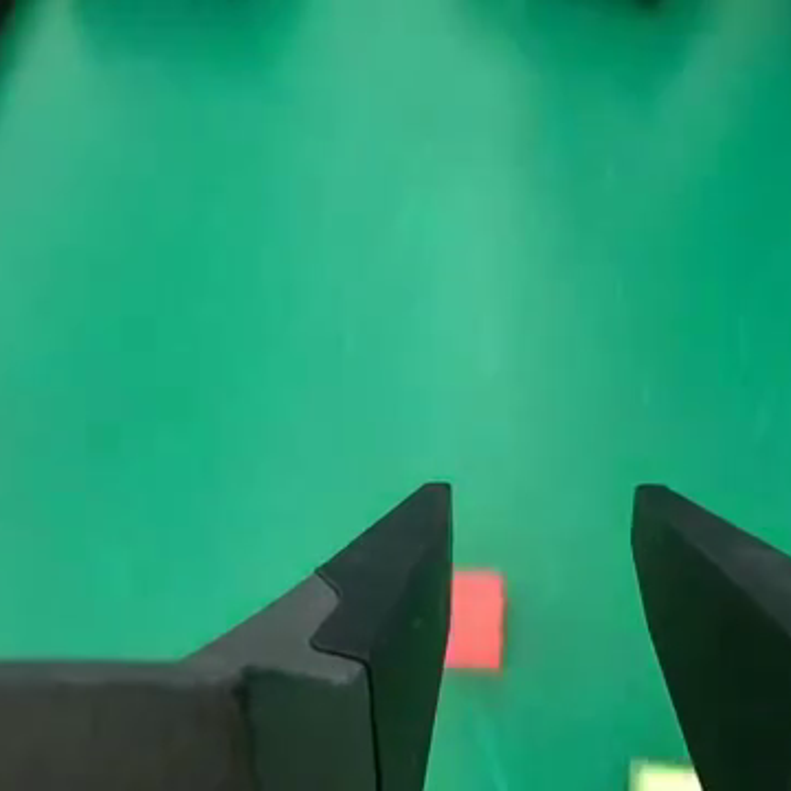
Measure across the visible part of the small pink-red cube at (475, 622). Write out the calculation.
Physical size: about 3.5 cm
Edges: (475, 572), (475, 671)
Apparent size = 671 - 572 = 99 px
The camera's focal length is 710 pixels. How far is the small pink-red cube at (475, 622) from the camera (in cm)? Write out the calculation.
Depth = focal length * physical size / apparent size = 710 * 3.5 / 99 = 25.1 cm
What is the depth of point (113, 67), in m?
0.409
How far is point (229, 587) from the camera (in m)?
0.289
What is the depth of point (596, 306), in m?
0.334
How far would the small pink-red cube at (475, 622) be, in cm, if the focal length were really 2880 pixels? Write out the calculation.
Depth = focal length * physical size / apparent size = 2880 * 3.5 / 99 = 101.8 cm
